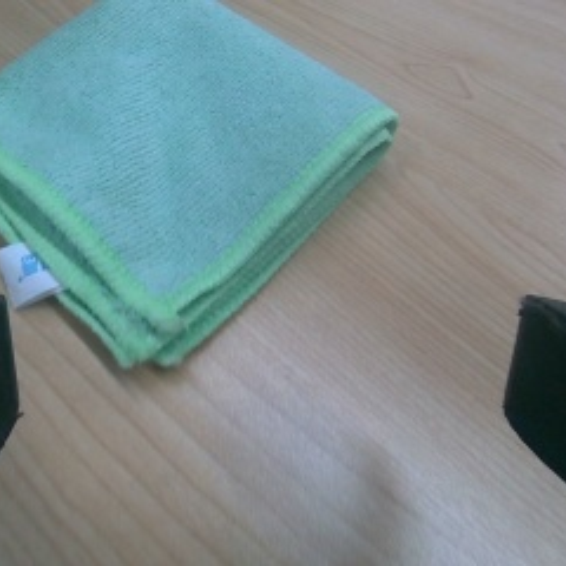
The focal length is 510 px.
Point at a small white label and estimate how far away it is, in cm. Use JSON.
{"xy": [29, 279], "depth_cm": 15.9}
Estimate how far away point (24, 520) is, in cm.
13.5
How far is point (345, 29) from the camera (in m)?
0.231
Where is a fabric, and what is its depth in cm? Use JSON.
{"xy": [161, 147], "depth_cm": 17.0}
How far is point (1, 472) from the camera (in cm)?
14.1
